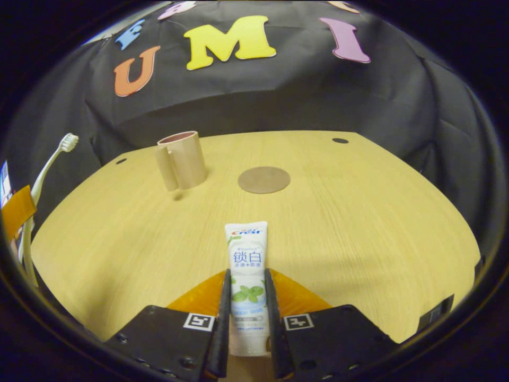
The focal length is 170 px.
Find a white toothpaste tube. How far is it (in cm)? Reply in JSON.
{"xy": [246, 265], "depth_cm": 13.1}
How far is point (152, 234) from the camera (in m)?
0.216
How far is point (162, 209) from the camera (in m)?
0.268
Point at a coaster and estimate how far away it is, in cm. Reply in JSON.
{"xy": [263, 179], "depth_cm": 31.6}
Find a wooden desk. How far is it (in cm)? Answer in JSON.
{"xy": [361, 222], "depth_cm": 19.3}
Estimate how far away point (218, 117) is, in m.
0.580
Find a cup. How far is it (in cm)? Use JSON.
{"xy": [181, 158], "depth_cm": 27.8}
